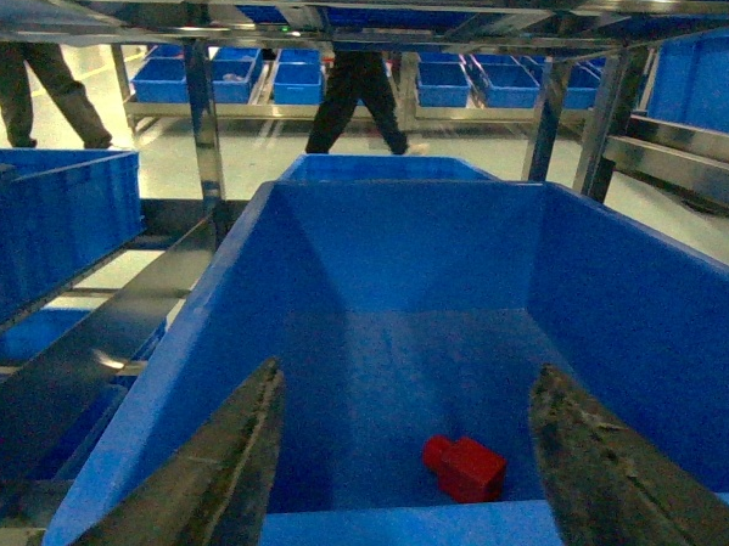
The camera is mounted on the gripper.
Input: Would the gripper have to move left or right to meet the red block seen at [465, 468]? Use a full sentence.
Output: For alignment with the red block seen at [465, 468], the direction of travel is right.
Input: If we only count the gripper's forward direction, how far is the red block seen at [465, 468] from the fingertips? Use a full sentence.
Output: Projected onto the approach axis, the distance from the fingertips to the red block seen at [465, 468] comes to 14.7 cm.
